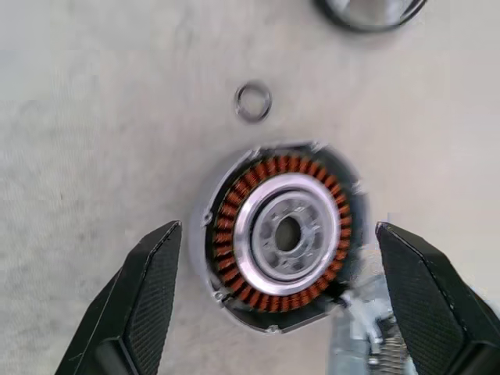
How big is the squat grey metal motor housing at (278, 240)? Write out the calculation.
Actual size ≈ 8.8 cm
Edges: (274, 144), (283, 332)
Size in pixels = √((283 - 274)² + (332 - 144)²) = 188 px
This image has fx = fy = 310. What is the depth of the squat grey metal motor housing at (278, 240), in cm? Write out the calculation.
Distance = focal length · actual size / size in pixels = 310 · 8.8 / 188 = 14.5 cm
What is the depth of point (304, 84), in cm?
17.3
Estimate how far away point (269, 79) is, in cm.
16.4
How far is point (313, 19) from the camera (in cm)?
17.3
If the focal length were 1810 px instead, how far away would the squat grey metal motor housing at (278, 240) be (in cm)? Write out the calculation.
Distance = focal length · actual size / size in pixels = 1810 · 8.8 / 188 = 84.7 cm
